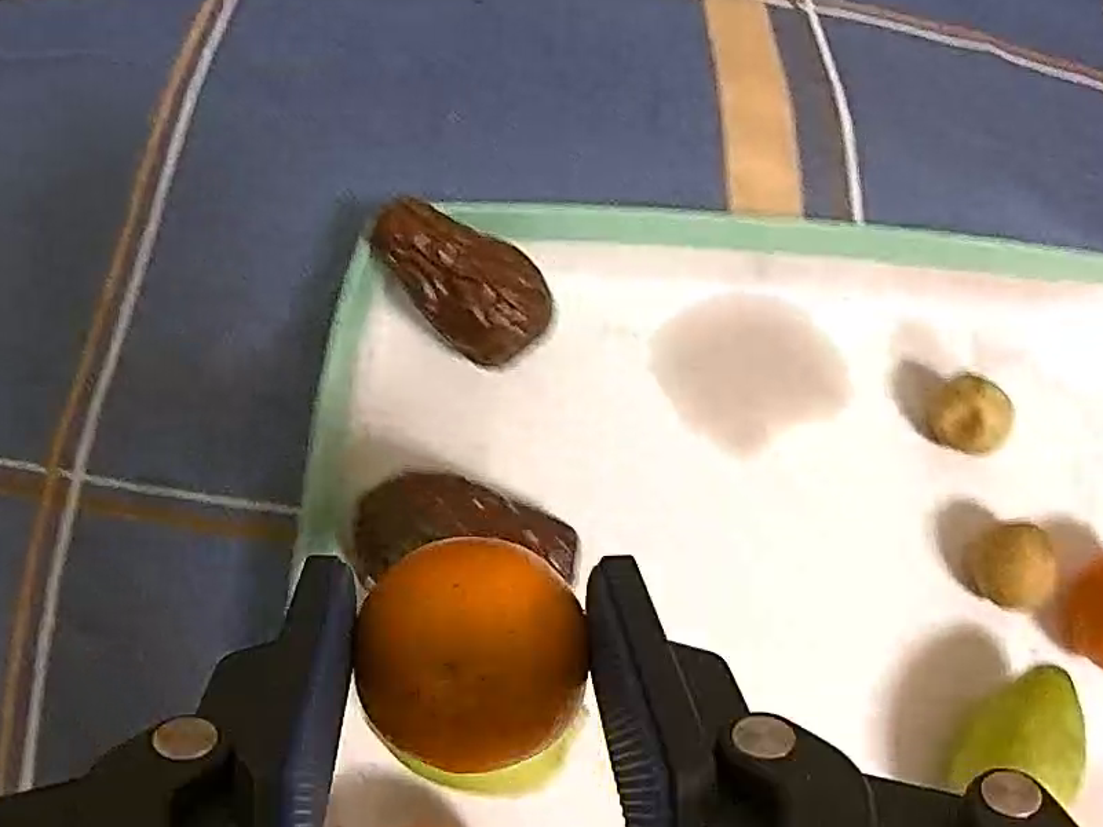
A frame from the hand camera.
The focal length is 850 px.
In a horizontally flipped copy of this photo, which side would the dark wrinkled fruit seen at (x=484, y=296) be on compared with the green fruit seen at (x=1027, y=725), left or right? -> right
If this photo were rotated 90 degrees counterclockwise, would the dark wrinkled fruit seen at (x=484, y=296) be below or above the green fruit seen at (x=1027, y=725)? -> below
